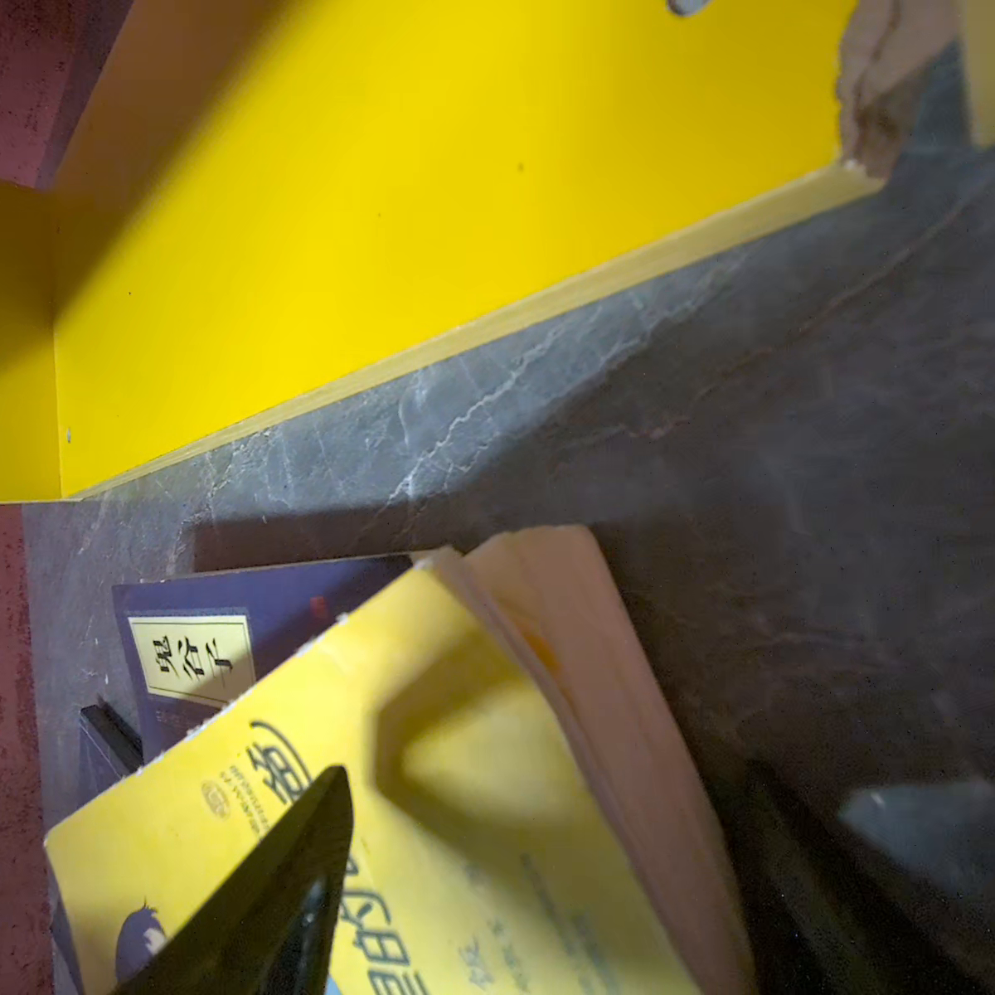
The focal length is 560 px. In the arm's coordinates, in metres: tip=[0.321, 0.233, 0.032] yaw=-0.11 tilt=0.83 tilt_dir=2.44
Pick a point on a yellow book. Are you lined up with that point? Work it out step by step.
Yellow book: pixel (531, 879)
Going straight down, the gripper lands at: (530, 802)
Offset right in the image: about 0.006 m
Offset up in the image: about -0.006 m
Image right, in the arm's axes = (cos(yaw), sin(yaw)) = (cos(-0.11), sin(-0.11)) = (0.994, -0.110)
Image up, in the arm's axes = (-sin(yaw), cos(yaw)) = (0.110, 0.994)
Move = offset right * image right + offset up * image up = 0.006 * (0.994, -0.110) + (-0.006) * (0.110, 0.994) = (0.005, -0.007) m
New position = tip + move = (0.321, 0.233) + (0.005, -0.007) = (0.326, 0.226) m
Distance to move = sqrt(0.005^2 + (-0.007)^2) = 0.009 m
Lined up (within 0.02 m)? 0.009 < 0.02, so yes
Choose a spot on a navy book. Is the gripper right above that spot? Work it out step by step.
Navy book: pixel (211, 630)
Going straight down, the gripper lands at: (530, 802)
Offset right in the image: about -0.137 m
Offset up in the image: about 0.002 m
Image right, in the arm's axes = (cos(yaw), sin(yaw)) = (cos(-0.11), sin(-0.11)) = (0.994, -0.110)
Image up, in the arm's axes = (-sin(yaw), cos(yaw)) = (0.110, 0.994)
Move = offset right * image right + offset up * image up = -0.137 * (0.994, -0.110) + 0.002 * (0.110, 0.994) = (-0.136, 0.017) m
New position = tip + move = (0.321, 0.233) + (-0.136, 0.017) = (0.185, 0.250) m
Distance to move = sqrt((-0.136)^2 + 0.017^2) = 0.137 m
Lined up (within 0.02 m)? 0.137 >= 0.02, so no
